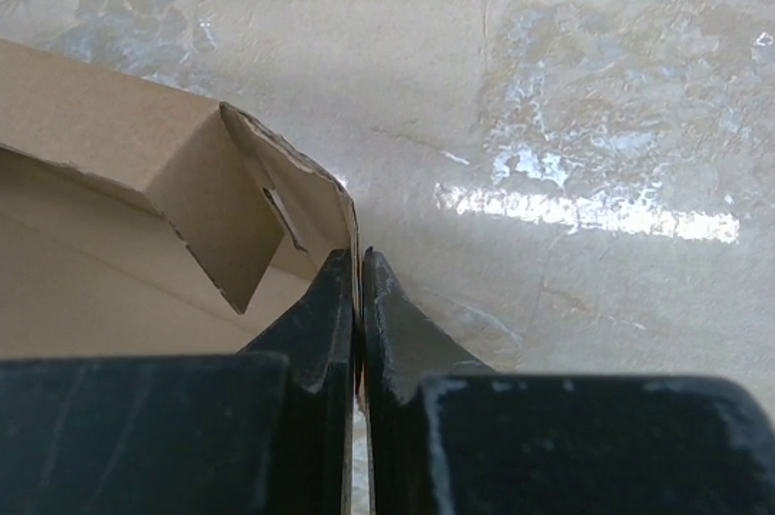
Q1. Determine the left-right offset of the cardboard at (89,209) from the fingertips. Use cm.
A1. My estimate is 13.1 cm to the left.

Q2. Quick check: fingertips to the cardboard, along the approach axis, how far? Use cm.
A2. The cardboard is 8.5 cm ahead.

